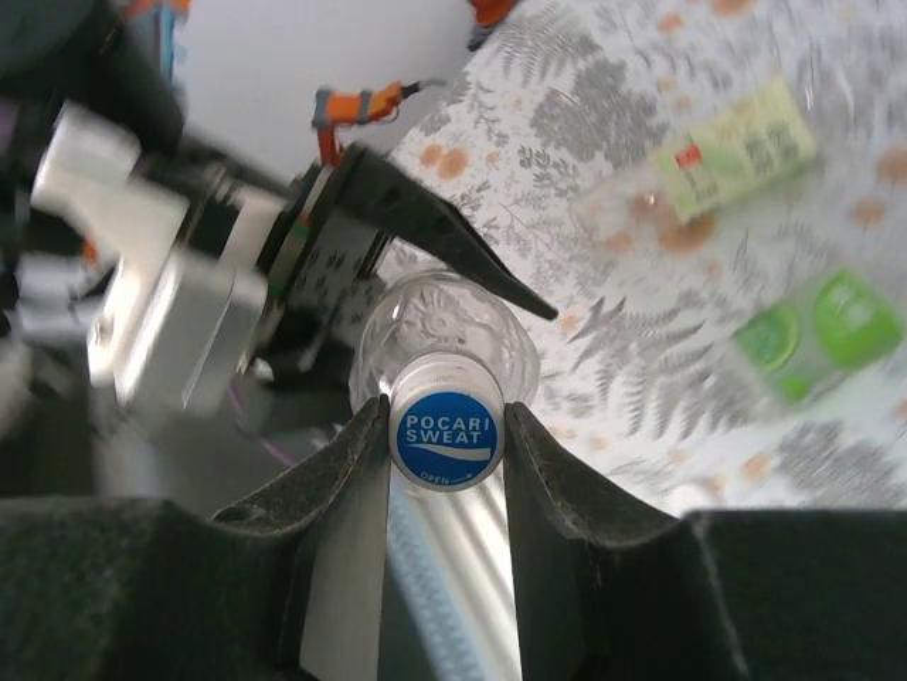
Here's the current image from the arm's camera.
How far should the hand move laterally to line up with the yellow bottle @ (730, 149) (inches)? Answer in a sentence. To line the gripper up with the yellow bottle @ (730, 149), it needs to move 7.7 in to the right.
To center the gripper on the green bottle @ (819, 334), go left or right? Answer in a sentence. To bring the tool in line with the green bottle @ (819, 334), nudge it right.
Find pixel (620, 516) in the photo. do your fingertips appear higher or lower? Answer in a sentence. The fingertips are higher in the photo.
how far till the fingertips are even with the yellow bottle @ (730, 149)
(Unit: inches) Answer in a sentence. The axial distance from the jaws to the yellow bottle @ (730, 149) is 10.9 in.
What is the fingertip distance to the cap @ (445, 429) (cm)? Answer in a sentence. The straight-line distance between the gripper tips and the cap @ (445, 429) is 3.2 cm.
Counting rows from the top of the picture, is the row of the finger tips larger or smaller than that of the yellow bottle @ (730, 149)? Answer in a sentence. The row number is larger for the finger tips.
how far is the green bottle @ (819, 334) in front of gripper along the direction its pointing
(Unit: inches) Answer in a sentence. The forward offset of the green bottle @ (819, 334) from the gripper's fingertips along the gripper's axis is 5.2 in.
